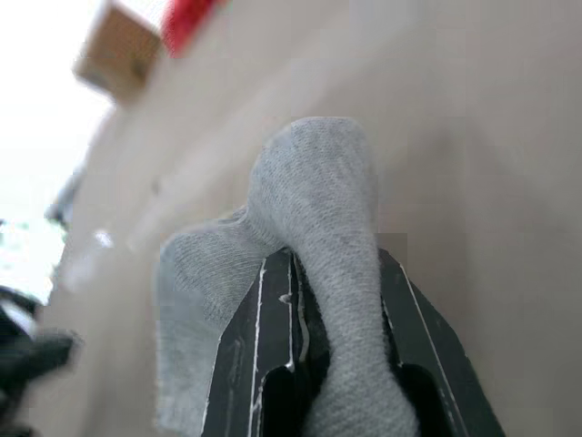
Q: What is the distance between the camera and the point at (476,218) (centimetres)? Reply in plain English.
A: From the viewpoint of this photo, the point at (476,218) is 11.1 cm away.
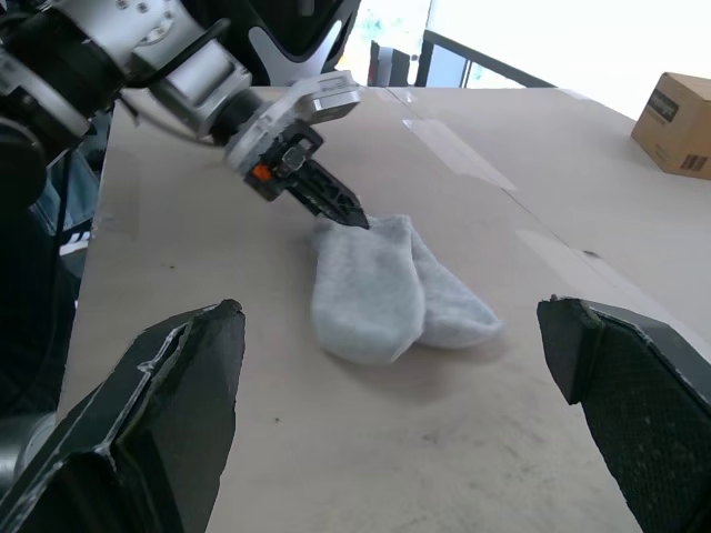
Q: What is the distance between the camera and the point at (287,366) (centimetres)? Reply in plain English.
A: From the viewpoint of this photo, the point at (287,366) is 24.2 cm away.
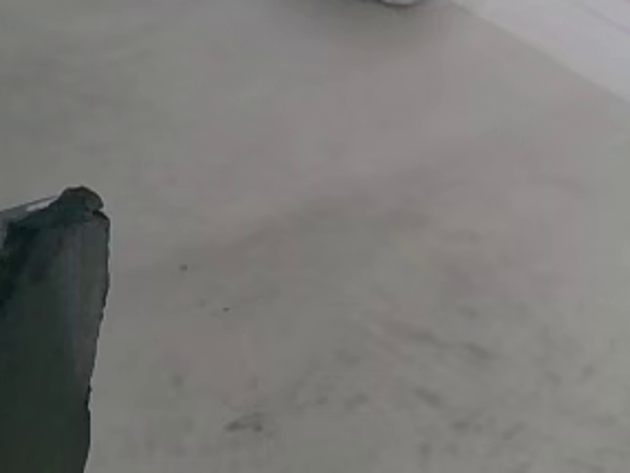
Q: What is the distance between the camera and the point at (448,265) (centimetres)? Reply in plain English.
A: From the viewpoint of this photo, the point at (448,265) is 22.9 cm away.
